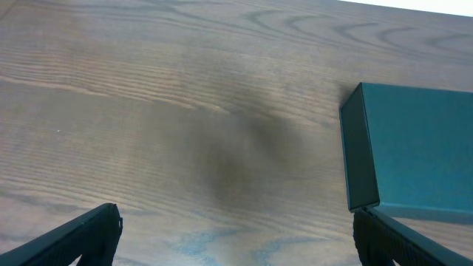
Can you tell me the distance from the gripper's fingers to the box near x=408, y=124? 33.2 centimeters
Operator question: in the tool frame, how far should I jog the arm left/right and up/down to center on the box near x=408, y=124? 23.3 centimeters to the right, 6.1 centimeters down
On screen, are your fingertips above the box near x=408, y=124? no
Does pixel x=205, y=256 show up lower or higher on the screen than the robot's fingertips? lower
